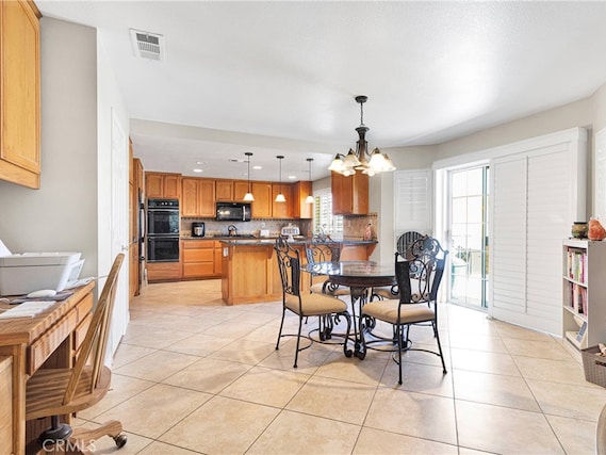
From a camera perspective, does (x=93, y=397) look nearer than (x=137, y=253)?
Yes

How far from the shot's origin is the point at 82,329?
1924 mm

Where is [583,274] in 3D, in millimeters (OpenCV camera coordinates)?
(2411, 403, 2732)

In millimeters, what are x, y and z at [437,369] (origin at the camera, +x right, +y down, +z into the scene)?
(1069, 1126, 2568)

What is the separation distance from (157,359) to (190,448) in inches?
51.0

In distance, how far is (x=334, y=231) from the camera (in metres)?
7.08

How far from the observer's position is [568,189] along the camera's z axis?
10.5 ft

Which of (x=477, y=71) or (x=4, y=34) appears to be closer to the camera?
(x=4, y=34)

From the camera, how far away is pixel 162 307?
15.3ft

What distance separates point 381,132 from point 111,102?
314 centimetres

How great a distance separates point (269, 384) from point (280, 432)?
56 cm

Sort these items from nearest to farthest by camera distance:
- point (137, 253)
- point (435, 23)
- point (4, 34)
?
1. point (4, 34)
2. point (435, 23)
3. point (137, 253)

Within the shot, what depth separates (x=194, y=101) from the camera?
11.3 feet

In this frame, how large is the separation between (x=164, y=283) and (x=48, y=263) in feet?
17.3

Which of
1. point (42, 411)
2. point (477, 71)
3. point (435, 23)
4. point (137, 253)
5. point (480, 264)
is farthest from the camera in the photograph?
point (137, 253)

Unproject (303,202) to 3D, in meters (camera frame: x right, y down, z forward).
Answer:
(0.01, -0.59, 7.88)

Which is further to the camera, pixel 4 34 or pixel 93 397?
pixel 4 34

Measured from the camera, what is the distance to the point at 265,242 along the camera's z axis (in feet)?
15.6

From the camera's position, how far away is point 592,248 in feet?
8.43

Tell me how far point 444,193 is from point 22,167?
15.5ft

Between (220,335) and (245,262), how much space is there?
150 cm

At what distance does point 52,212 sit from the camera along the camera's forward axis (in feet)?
7.05

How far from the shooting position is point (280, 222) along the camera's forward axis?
343 inches
